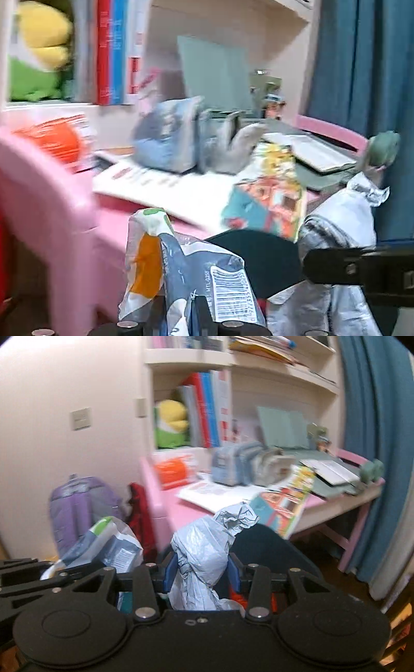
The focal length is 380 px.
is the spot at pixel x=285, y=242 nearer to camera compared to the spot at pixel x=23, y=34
yep
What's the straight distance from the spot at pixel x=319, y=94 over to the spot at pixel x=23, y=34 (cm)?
109 centimeters
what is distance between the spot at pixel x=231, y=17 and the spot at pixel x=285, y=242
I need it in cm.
99 centimeters
